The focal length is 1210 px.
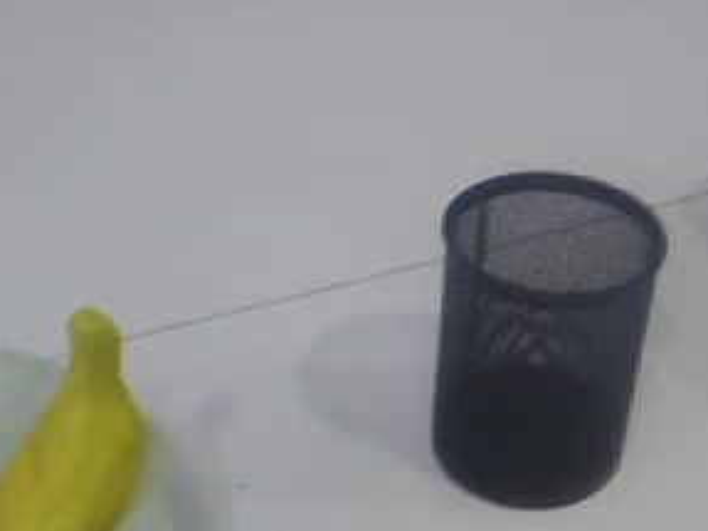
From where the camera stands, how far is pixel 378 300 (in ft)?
1.873

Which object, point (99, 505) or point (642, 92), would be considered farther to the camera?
point (642, 92)

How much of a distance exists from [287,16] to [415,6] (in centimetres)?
8.8

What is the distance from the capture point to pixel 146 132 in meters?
0.691

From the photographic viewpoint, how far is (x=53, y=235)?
608 millimetres

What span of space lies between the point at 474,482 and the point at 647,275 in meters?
0.110

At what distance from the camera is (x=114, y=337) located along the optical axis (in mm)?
385

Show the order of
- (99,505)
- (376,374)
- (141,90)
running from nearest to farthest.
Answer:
(99,505)
(376,374)
(141,90)

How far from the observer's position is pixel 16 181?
2.119ft

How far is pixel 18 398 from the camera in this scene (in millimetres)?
444

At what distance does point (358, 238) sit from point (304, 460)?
0.157 m

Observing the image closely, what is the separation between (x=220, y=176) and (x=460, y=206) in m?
0.231

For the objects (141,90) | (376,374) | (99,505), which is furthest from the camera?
(141,90)

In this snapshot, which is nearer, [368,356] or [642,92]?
[368,356]

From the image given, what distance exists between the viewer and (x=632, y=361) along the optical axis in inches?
17.42

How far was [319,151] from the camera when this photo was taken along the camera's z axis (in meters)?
0.678

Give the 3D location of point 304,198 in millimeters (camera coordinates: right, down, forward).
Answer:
(-25, -35, 639)

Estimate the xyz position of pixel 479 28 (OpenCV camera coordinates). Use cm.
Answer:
(8.4, -15.8, 81.2)

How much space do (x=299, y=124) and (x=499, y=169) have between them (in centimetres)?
11.9

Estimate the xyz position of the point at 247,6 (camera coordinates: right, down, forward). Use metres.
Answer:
(-0.070, -0.172, 0.829)

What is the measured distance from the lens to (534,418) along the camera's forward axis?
0.437 m

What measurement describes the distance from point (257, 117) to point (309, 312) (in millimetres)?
184

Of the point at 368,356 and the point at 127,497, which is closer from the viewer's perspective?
the point at 127,497
